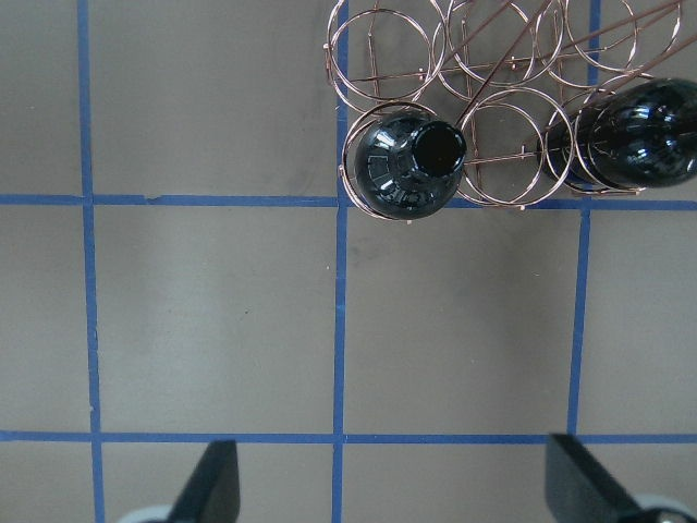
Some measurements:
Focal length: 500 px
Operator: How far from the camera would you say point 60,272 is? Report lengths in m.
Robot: Approximately 0.491 m.
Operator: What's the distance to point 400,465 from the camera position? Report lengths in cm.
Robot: Depth: 51.6 cm.
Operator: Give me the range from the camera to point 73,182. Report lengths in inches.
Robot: Looks like 19.0 in.
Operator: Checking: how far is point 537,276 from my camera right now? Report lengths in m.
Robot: 0.497 m, roughly.
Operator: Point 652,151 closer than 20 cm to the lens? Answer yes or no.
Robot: No
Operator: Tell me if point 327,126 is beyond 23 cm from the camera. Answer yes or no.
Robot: Yes
